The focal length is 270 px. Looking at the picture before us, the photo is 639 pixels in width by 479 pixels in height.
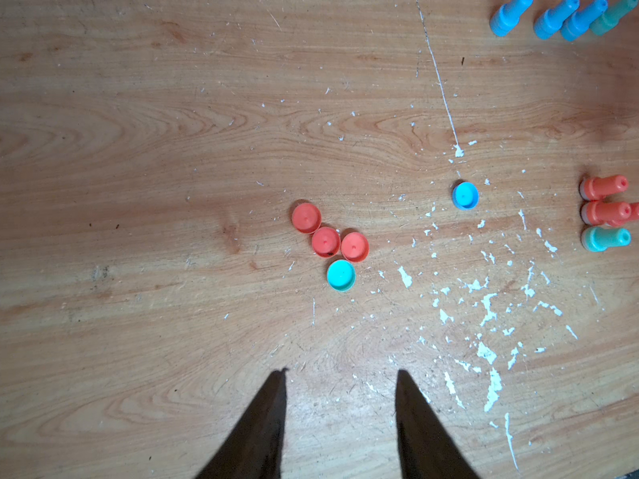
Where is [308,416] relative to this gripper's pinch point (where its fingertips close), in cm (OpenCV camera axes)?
(-1.5, 9.5, 14.0)

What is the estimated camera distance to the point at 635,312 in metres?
0.286

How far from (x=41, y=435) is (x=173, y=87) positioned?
0.273 m

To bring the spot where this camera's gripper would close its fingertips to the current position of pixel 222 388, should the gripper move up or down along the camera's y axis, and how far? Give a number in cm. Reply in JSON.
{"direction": "down", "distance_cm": 6.7}

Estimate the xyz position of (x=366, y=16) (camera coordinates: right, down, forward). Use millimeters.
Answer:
(50, -219, 275)

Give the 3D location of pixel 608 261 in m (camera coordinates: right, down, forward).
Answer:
(0.332, 0.024, 0.286)

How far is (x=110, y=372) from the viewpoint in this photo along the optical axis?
22.3 centimetres

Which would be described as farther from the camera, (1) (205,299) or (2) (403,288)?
(2) (403,288)

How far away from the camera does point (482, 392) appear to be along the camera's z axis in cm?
25.7

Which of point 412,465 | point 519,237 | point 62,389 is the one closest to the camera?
point 412,465

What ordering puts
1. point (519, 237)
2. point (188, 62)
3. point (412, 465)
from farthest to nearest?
1. point (519, 237)
2. point (188, 62)
3. point (412, 465)

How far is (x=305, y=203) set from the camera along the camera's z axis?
248 millimetres

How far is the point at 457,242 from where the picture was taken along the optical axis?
10.49 inches

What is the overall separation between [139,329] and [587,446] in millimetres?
445

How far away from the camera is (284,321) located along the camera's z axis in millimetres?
241

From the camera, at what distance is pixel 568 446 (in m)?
0.263

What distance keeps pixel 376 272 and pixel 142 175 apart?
220mm

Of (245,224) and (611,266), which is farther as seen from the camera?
(611,266)

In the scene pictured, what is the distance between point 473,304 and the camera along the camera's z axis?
0.263 metres

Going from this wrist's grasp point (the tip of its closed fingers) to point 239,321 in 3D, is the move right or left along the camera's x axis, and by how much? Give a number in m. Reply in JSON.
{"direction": "left", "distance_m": 0.073}

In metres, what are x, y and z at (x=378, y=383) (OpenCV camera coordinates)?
(0.054, 0.123, 0.246)

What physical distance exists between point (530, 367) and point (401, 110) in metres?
0.281

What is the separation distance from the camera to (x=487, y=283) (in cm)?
26.7

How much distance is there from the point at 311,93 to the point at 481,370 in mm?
305

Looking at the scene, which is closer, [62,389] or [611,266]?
[62,389]

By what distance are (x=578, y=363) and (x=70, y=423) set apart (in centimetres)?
46.7

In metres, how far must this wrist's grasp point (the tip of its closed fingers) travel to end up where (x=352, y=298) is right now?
0.155
